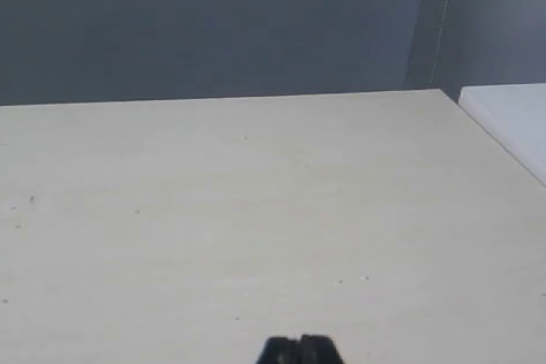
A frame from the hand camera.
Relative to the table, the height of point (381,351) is 0.000 meters.
